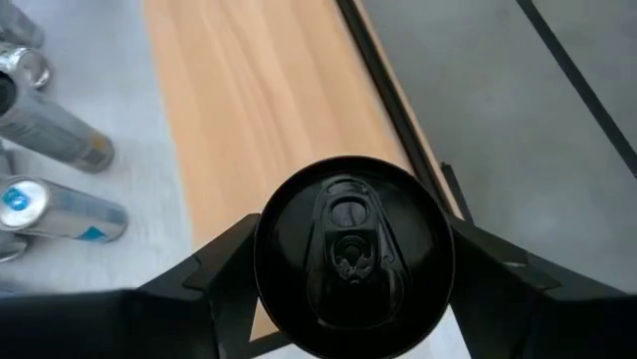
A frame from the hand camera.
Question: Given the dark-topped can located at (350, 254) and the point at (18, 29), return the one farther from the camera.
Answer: My answer is the point at (18, 29).

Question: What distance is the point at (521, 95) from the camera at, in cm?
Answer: The depth is 141.4 centimeters.

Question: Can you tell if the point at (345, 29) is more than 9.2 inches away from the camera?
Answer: yes

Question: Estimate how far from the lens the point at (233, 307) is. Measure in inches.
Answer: Looks like 2.9 inches.

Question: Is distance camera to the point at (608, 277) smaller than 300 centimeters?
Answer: yes

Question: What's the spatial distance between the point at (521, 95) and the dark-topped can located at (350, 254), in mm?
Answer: The distance is about 1644 millimeters.

